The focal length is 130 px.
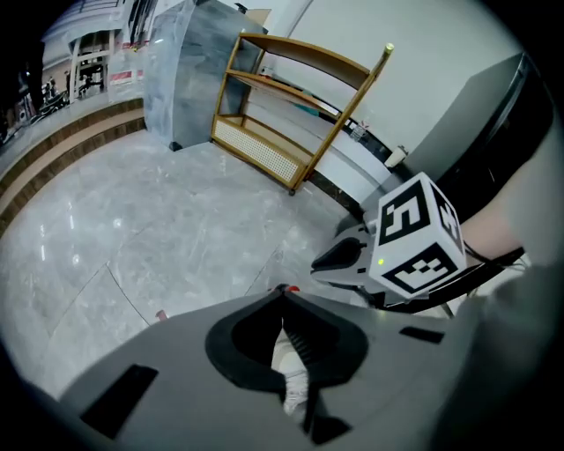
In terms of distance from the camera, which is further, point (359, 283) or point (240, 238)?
point (240, 238)

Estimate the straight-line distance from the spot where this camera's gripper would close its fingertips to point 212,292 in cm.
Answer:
34.6

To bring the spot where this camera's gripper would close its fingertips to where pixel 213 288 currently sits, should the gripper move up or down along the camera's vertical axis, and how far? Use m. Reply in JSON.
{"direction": "down", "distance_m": 0.135}

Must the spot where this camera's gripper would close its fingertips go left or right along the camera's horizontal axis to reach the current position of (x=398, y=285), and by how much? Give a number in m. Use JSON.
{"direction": "right", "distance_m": 0.083}

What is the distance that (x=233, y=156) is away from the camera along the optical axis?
30.55 inches

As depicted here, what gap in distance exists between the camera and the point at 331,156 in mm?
789

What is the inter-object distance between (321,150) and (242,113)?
741 mm

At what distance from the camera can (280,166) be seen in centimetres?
68.0

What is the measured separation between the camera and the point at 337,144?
0.726 meters

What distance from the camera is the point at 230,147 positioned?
2.416ft

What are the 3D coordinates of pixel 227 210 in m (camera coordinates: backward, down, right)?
(-0.531, -0.065, -0.224)

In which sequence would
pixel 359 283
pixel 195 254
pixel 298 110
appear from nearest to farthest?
1. pixel 359 283
2. pixel 195 254
3. pixel 298 110

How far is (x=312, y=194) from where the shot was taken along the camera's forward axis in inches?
34.61

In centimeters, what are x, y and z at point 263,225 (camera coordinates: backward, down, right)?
(-56.4, -0.2, -7.6)

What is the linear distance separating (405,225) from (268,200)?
616mm

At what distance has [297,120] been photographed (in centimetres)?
74.4

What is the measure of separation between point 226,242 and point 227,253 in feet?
0.135

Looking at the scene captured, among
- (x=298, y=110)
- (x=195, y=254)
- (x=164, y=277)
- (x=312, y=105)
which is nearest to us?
(x=164, y=277)

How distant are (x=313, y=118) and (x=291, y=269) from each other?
88.8 cm

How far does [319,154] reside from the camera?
599 millimetres

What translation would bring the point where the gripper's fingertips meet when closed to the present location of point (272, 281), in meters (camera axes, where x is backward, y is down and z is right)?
(-0.329, 0.140, -0.039)

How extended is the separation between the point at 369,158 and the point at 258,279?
2.960ft

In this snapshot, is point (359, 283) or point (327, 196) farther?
point (327, 196)

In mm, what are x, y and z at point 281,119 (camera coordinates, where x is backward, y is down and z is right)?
(-777, -734, -1)

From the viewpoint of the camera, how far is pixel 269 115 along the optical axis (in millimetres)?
789

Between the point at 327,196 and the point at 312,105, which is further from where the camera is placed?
the point at 327,196

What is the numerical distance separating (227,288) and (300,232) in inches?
15.57
